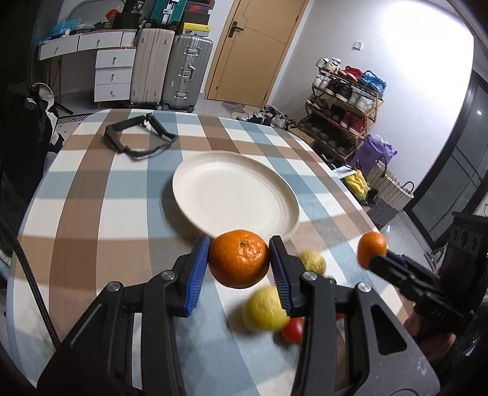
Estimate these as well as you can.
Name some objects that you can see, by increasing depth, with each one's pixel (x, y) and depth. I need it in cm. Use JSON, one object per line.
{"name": "red tomato", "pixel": [292, 333], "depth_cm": 14.2}
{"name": "round white plate", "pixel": [219, 192], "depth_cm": 28.9}
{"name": "woven basket", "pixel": [392, 197], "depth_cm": 84.3}
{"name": "gray suitcase", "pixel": [154, 46], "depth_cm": 104.4}
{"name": "shoe", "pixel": [368, 78], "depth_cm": 107.0}
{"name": "shoe", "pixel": [365, 104], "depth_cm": 112.1}
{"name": "purple plastic bag", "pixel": [371, 150], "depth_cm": 113.7}
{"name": "shoe", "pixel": [354, 74], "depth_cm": 115.2}
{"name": "shoe", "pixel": [344, 92], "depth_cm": 123.3}
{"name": "gray suitcase", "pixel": [189, 57], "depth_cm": 123.9}
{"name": "shoe", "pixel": [357, 126], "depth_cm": 125.3}
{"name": "shoe", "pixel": [332, 87], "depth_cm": 130.0}
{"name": "shoe", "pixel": [345, 122], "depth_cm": 133.2}
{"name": "shoe", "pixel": [279, 121], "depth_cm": 194.9}
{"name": "shoe", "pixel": [269, 111], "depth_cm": 218.6}

